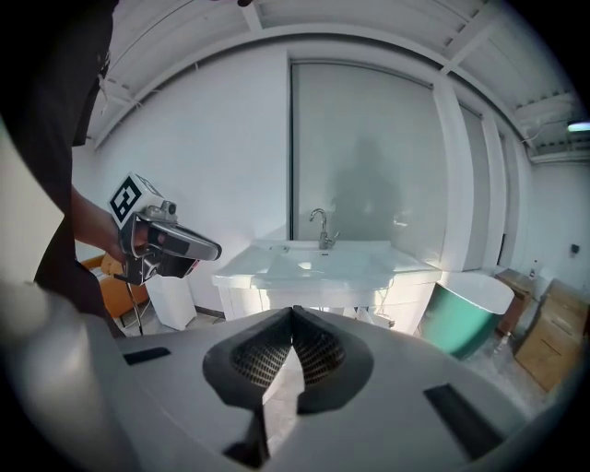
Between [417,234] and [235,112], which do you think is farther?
[417,234]

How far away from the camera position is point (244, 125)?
788 mm

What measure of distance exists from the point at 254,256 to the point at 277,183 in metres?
0.47

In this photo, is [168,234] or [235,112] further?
[235,112]

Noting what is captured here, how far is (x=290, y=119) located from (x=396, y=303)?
128.6 cm

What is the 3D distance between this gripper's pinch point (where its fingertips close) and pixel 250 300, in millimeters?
495

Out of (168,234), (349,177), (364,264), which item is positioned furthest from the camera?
(349,177)

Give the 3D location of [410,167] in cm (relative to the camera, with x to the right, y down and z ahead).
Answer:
(93.6, -55.9, 87.8)

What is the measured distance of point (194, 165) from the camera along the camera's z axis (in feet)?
2.81

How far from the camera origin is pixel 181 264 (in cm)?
18.7

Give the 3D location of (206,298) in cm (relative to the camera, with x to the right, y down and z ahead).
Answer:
(-80.8, 56.9, 107.9)

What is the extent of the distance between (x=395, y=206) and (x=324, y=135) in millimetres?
773

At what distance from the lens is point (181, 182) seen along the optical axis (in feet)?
2.91

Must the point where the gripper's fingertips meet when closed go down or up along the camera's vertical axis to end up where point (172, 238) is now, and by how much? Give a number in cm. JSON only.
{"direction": "up", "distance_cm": 5.0}

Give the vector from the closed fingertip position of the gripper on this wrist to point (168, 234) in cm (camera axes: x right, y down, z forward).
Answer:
(-15.8, -5.4, 3.6)

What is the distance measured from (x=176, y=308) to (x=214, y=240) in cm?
71.6

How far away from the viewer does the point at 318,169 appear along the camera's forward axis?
94.3 centimetres

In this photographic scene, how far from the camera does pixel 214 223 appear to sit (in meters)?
0.93

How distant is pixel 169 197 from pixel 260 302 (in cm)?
116.7

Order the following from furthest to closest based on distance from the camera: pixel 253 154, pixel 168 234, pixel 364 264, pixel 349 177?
pixel 349 177 > pixel 253 154 > pixel 364 264 > pixel 168 234

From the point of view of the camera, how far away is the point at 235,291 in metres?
0.51

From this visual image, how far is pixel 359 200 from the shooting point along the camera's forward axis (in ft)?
3.14

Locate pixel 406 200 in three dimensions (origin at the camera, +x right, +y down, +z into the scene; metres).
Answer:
(0.882, -0.282, 0.929)

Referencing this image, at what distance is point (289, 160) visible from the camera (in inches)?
34.48

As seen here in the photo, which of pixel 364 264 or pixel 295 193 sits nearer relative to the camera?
pixel 364 264

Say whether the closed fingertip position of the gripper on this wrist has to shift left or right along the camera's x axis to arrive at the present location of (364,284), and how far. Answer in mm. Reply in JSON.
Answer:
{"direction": "right", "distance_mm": 252}

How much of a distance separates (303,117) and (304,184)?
0.54m
